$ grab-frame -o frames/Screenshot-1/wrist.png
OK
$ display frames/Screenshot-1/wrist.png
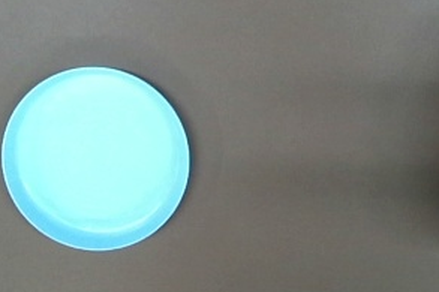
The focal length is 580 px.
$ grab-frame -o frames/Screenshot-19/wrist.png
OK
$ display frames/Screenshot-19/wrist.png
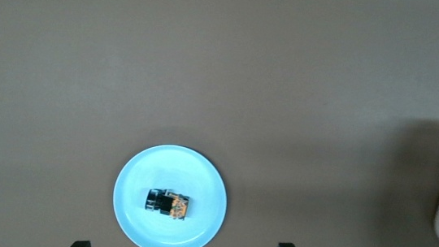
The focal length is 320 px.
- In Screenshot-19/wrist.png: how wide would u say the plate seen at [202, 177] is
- 188 mm.
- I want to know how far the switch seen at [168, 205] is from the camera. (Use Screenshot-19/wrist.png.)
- 505 mm.
